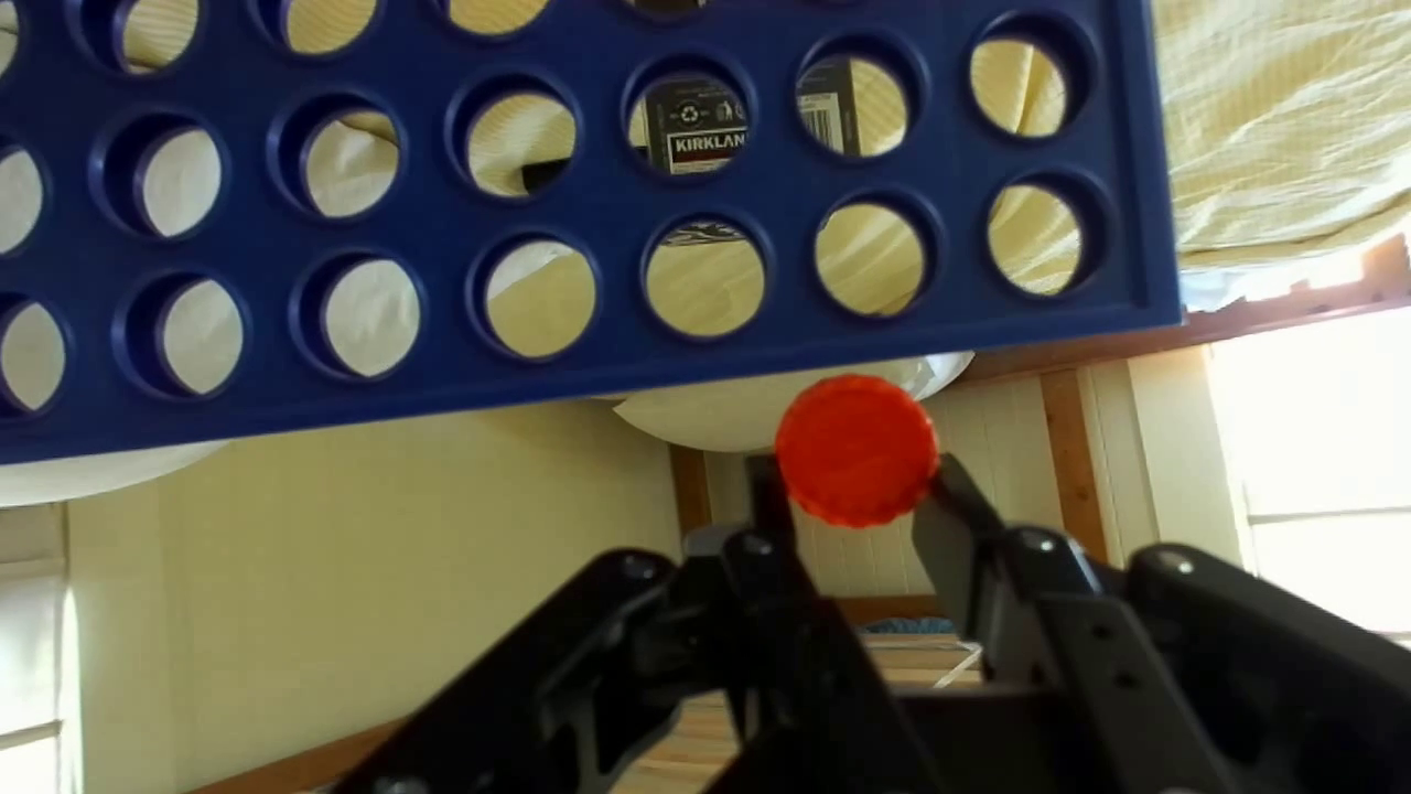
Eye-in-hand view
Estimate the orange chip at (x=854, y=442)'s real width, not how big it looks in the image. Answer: approximately 3.0 centimetres
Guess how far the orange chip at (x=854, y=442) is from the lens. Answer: approximately 15.5 centimetres
